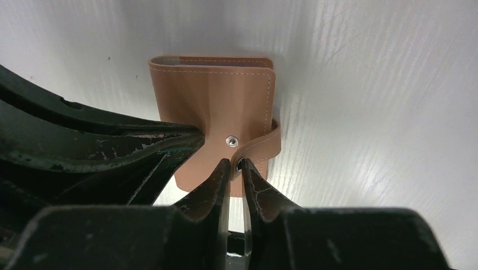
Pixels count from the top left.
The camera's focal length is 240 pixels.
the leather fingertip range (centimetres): 5
